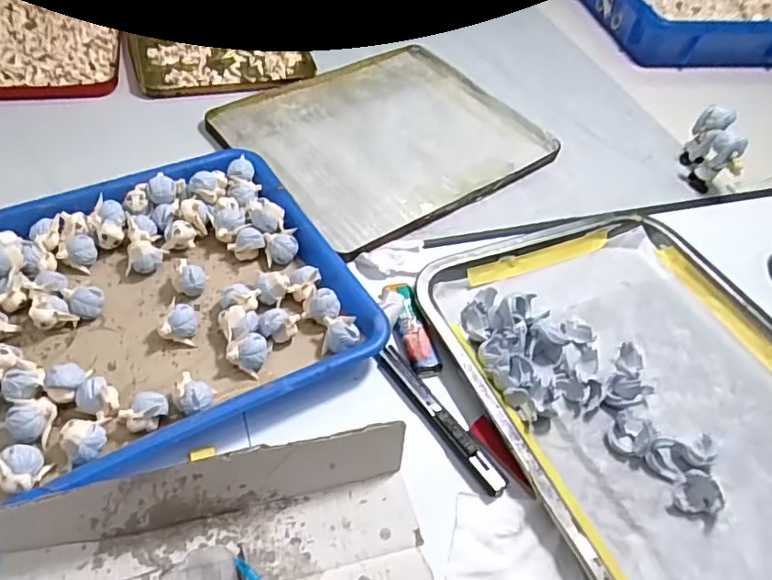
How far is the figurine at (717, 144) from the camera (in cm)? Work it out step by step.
Opposite edges: (703, 110), (738, 176)
Actual size ≈ 7.4 cm
Size in pixels = √((738 - 703)² + (176 - 110)²) = 75 px
Focal length ≈ 560 px
Depth = focal length × actual size / size in pixels = 560 × 7.4 / 75 = 55.3 cm
